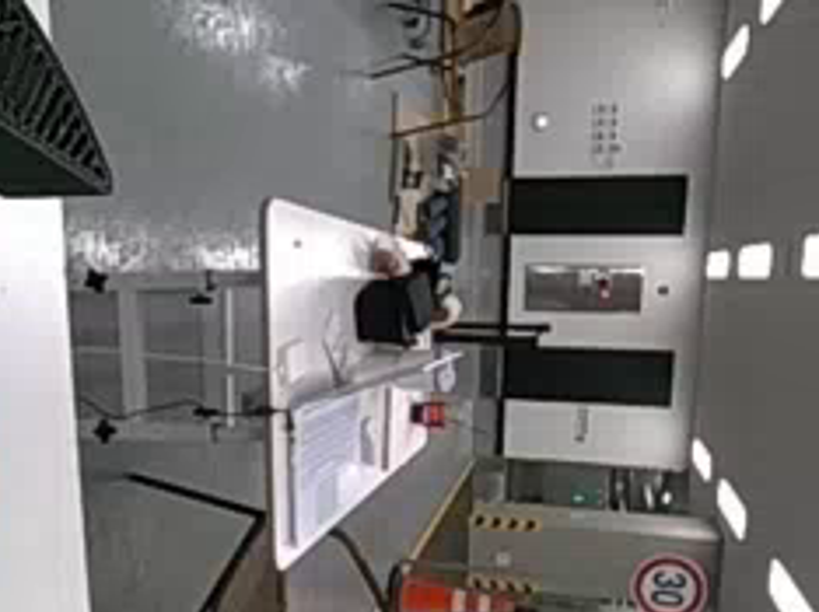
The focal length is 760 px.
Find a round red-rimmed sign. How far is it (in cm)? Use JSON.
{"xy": [666, 589], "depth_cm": 479.6}
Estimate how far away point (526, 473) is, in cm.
986.9
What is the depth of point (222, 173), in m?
2.563
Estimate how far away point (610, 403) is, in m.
9.320
